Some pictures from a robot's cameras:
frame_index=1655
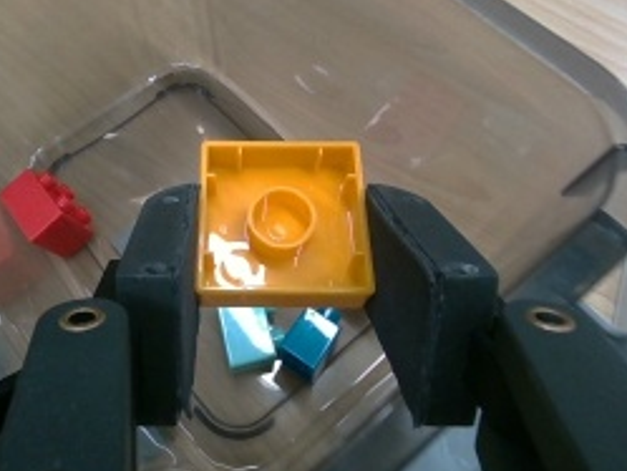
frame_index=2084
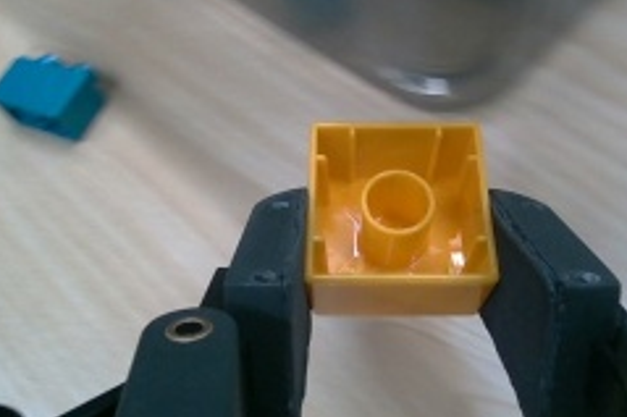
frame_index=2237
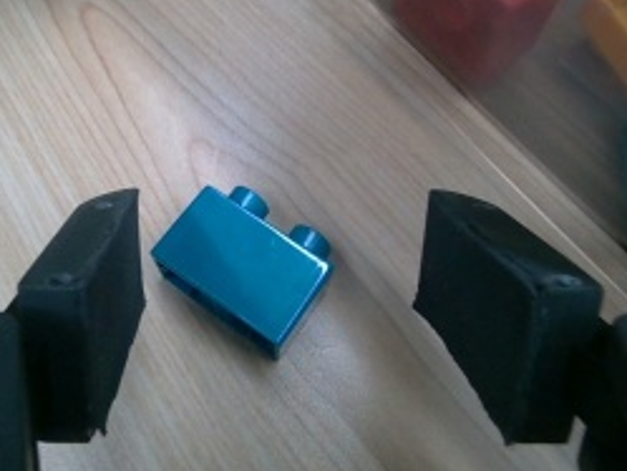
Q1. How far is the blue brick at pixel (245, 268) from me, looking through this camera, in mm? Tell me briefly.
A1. 106 millimetres.

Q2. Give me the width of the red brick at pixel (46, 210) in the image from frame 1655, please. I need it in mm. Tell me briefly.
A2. I'd put it at 28 millimetres.

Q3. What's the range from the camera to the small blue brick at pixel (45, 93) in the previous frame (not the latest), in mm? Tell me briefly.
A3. 187 millimetres from the camera.

